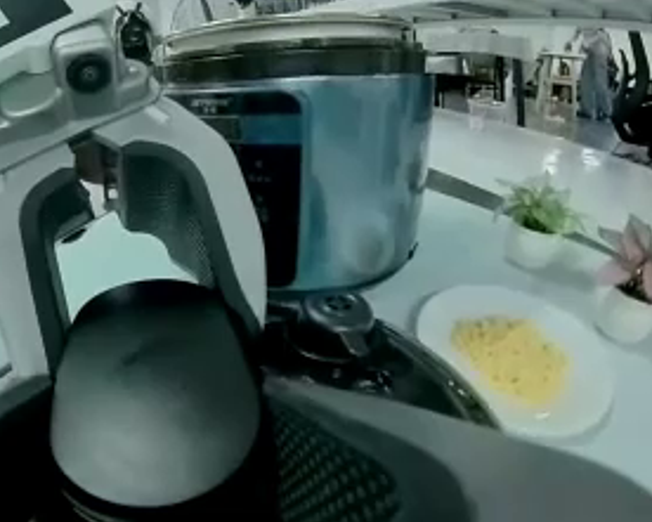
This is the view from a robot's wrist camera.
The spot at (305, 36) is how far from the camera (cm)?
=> approximately 20.7 centimetres
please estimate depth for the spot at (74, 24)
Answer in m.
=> approximately 0.094 metres
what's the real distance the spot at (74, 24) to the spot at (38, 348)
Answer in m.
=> approximately 0.127 metres
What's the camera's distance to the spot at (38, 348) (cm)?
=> approximately 9.4 centimetres
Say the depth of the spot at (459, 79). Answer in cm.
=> approximately 281.2 centimetres
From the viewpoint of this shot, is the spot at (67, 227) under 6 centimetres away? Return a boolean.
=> false
